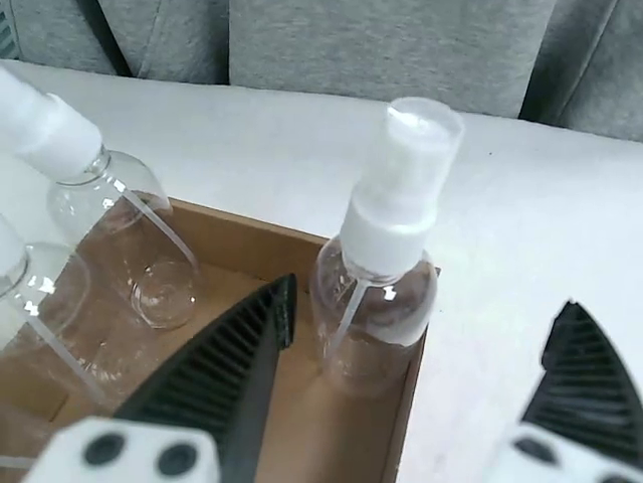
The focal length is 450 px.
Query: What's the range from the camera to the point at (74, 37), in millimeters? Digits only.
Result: 371
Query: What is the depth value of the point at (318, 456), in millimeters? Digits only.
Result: 208
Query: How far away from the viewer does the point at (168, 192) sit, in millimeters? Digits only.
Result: 300
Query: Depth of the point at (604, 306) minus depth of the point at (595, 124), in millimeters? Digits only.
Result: -80
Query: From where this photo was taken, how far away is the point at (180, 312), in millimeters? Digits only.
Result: 243
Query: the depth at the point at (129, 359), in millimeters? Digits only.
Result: 224
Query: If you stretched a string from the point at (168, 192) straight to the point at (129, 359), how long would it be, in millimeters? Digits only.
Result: 118
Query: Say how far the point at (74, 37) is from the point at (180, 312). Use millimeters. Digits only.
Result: 274
